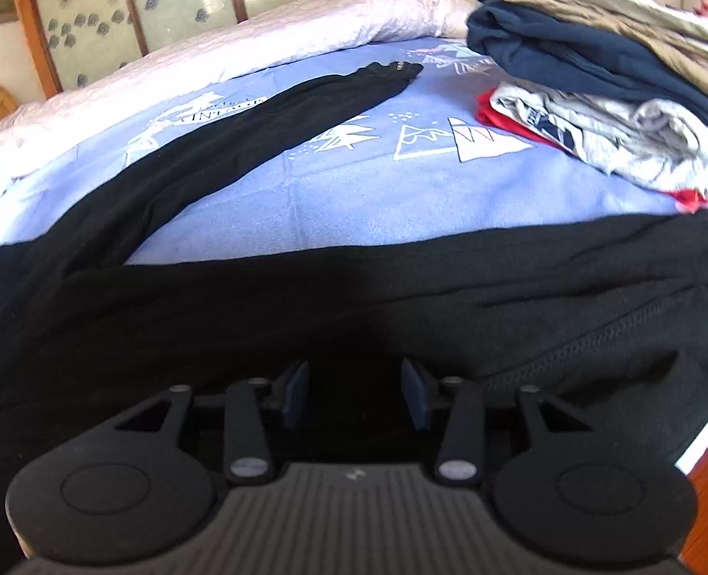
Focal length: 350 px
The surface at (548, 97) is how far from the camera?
Depth: 26.5 centimetres.
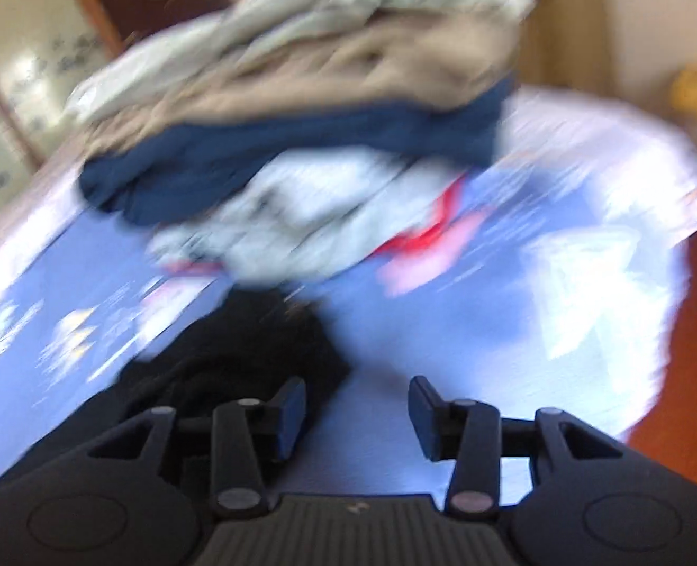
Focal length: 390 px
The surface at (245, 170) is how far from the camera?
Depth: 20.6 centimetres.
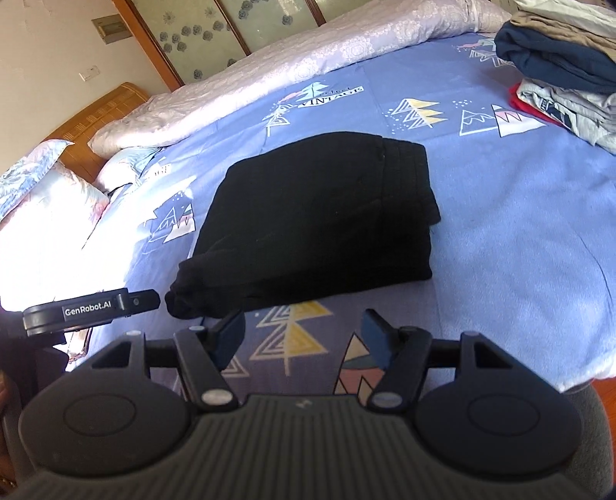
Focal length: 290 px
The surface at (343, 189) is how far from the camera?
Depth: 26.6 centimetres.
